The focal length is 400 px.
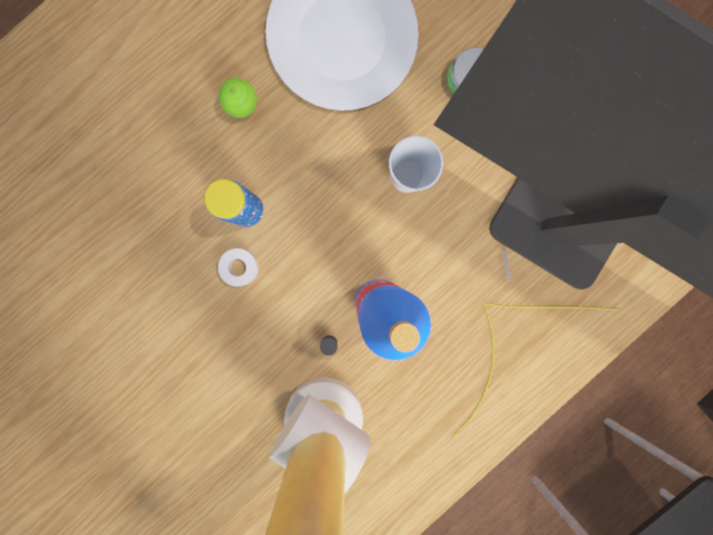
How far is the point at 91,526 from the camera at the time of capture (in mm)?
716

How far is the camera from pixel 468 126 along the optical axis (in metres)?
0.562

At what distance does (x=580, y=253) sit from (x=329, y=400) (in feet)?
1.719

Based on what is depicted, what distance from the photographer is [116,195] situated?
702mm

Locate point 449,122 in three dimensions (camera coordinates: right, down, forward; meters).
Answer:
(0.137, -0.213, 0.581)

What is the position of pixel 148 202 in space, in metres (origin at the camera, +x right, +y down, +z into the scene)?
(-0.370, -0.116, 0.704)

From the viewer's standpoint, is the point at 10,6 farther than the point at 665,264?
Yes

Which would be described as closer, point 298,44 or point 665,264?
point 665,264

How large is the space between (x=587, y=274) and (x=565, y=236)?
0.104 metres

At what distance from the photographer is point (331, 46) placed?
70.3cm

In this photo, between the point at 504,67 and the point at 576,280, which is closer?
the point at 504,67

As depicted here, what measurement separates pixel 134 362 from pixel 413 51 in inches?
29.28

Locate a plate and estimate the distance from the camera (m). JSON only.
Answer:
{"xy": [342, 48], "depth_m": 0.704}

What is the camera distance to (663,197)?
1.487 feet

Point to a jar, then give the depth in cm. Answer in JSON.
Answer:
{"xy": [233, 203], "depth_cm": 57.0}

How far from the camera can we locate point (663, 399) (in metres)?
1.628

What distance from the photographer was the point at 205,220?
2.324ft

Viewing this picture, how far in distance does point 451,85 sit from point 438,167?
17.6 cm

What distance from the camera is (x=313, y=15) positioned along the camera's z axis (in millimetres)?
701
